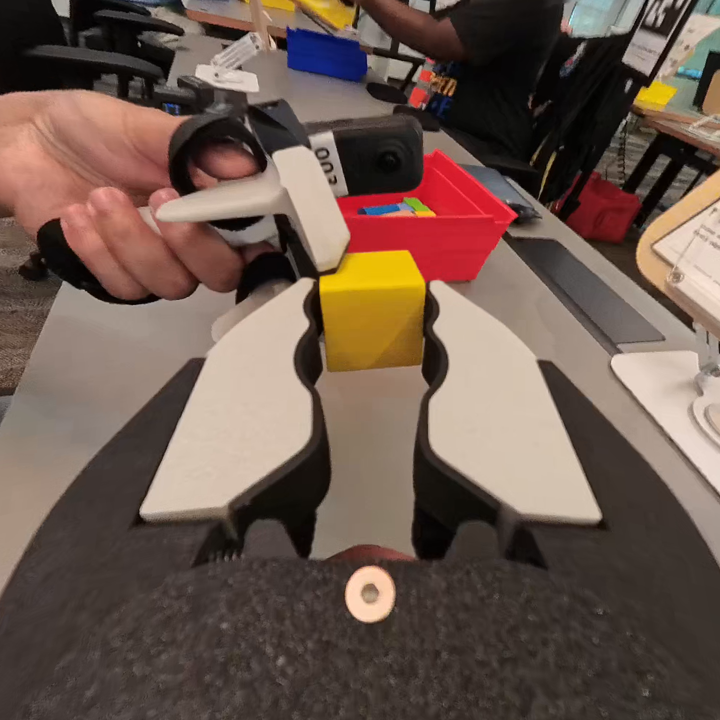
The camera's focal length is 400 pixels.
I want to know how far pixel [384, 288] is from the camera.
Approximately 114 mm.
How far back from the lens is pixel [384, 145]?
Approximately 223 mm.
From this vantage point, how far off is pixel [249, 77]?
Approximately 1131 mm.
what is distance of pixel [426, 643] to the camera
Approximately 49 mm.
Tell me the distance between the camera and pixel [62, 120].
Approximately 174 mm.
Estimate the distance between the camera and pixel [706, 293].
Approximately 331 mm.
Give me the range from the camera to pixel [566, 158].
Approximately 1315 mm.
